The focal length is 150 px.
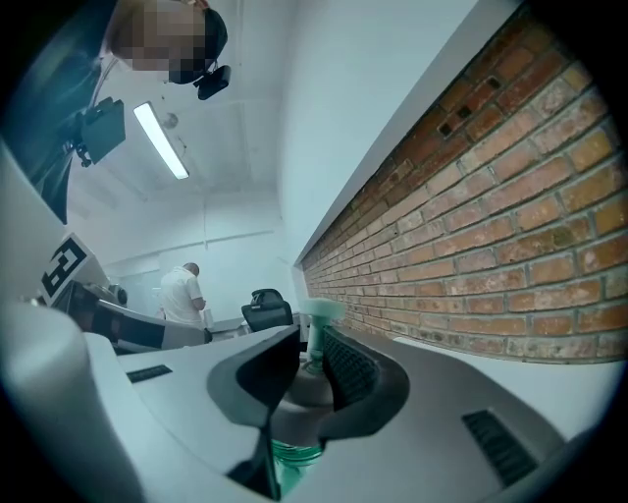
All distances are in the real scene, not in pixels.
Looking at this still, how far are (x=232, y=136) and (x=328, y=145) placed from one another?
6.502ft

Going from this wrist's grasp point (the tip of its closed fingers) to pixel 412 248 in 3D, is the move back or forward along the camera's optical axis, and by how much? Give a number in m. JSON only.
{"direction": "forward", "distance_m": 0.359}

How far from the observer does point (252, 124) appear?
1.492m

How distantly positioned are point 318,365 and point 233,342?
2.58 inches

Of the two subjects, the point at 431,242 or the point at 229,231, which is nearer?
the point at 431,242

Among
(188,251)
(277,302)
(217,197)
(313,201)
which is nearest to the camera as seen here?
(313,201)

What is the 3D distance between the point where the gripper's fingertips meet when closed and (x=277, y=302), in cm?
107.1

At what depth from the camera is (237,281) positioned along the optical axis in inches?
91.24

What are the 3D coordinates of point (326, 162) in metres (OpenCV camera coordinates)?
(0.082, -0.474, 0.671)

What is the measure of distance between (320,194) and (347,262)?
1.527ft

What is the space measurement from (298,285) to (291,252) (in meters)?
0.600

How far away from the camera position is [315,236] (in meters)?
1.174

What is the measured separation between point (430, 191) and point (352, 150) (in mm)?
296

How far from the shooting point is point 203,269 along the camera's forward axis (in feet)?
7.285

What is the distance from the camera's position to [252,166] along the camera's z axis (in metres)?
2.244

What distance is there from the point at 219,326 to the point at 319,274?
5.026 ft

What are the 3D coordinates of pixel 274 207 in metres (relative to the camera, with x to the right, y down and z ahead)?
(-0.695, -0.949, 2.759)

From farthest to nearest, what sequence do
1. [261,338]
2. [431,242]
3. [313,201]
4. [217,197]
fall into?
1. [217,197]
2. [313,201]
3. [431,242]
4. [261,338]

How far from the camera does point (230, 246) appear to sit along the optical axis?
7.901ft

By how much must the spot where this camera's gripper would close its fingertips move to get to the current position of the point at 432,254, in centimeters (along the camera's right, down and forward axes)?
(39.5, -5.8, 28.6)

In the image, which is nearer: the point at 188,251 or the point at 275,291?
the point at 275,291

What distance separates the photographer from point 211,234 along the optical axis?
236.7cm

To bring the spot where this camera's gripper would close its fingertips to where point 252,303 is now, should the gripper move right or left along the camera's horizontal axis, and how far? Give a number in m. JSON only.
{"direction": "left", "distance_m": 0.453}

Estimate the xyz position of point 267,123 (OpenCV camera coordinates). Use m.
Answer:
(-0.566, -1.773, 1.538)

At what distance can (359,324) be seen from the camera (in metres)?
0.908

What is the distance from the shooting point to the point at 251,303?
3.692 feet

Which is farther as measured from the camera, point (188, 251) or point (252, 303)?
point (188, 251)
